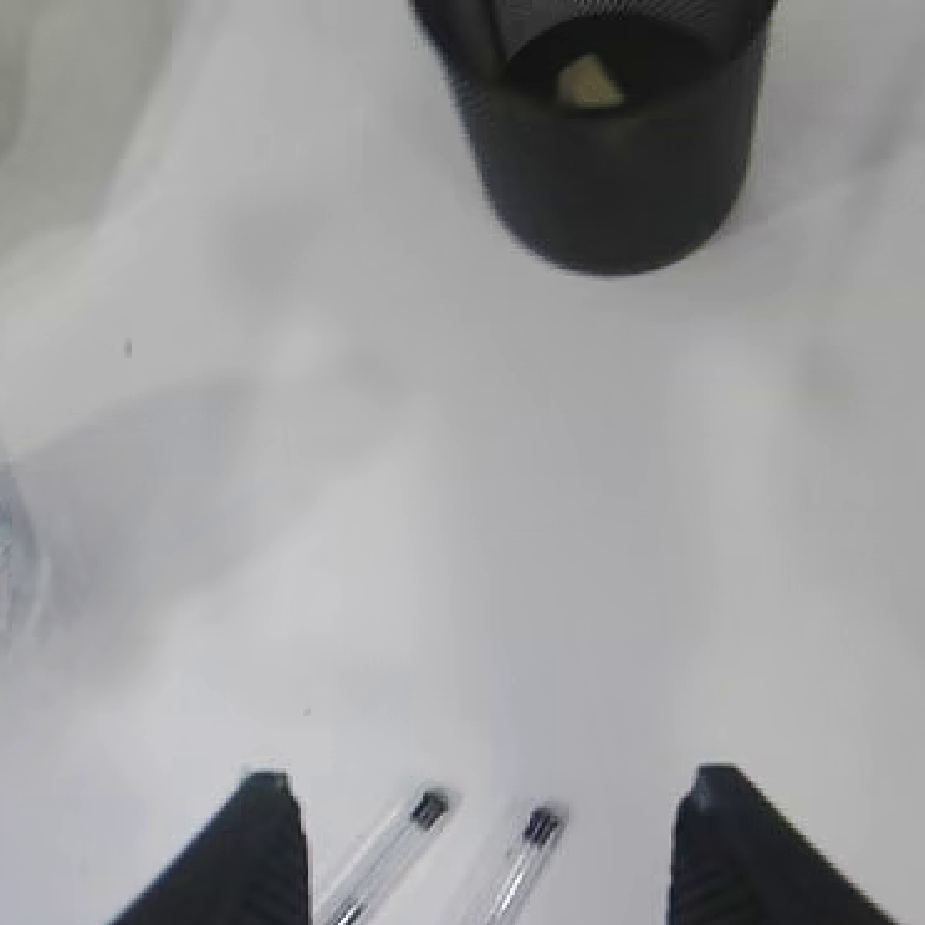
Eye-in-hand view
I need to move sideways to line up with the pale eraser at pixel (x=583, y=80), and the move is 3.5 cm right.
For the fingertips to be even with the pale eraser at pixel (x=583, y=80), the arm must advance 27.8 cm.
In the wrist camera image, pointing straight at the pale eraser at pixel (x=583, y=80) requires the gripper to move up.
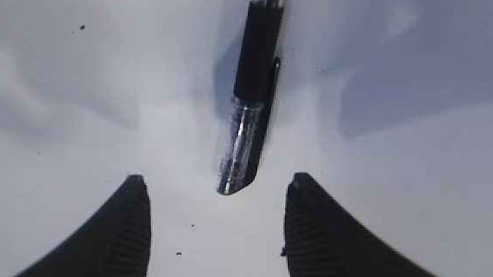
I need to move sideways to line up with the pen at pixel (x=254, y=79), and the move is 1.3 cm right.
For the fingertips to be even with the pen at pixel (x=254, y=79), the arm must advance 2.1 cm.
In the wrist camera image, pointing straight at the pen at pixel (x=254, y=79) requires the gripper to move up.
